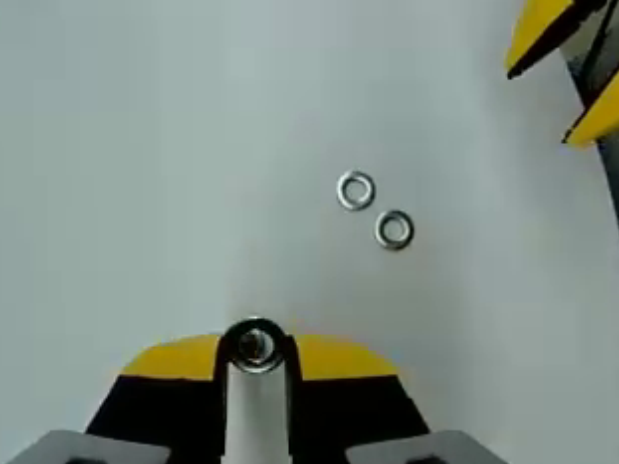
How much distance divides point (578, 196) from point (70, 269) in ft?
0.948

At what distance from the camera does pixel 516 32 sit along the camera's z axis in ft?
0.513

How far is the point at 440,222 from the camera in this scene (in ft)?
0.681

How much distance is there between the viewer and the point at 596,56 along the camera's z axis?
0.656 ft

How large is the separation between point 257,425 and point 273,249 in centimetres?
8.9

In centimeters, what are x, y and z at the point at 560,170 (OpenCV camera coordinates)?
(14.6, -2.7, 21.0)

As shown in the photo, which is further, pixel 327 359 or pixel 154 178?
pixel 154 178

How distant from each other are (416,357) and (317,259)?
7.0 centimetres

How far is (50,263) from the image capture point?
208mm

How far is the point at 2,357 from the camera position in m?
0.196

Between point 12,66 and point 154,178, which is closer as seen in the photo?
point 154,178

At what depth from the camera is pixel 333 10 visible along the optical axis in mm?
235

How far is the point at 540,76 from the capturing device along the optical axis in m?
0.221

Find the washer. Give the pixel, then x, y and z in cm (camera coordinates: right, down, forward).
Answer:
[255, 351], at (-1.6, 3.9, 13.2)

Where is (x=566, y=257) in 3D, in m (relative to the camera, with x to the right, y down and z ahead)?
(0.141, 0.021, 0.200)

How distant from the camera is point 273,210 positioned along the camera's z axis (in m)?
0.211

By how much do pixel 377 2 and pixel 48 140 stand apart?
0.750 ft
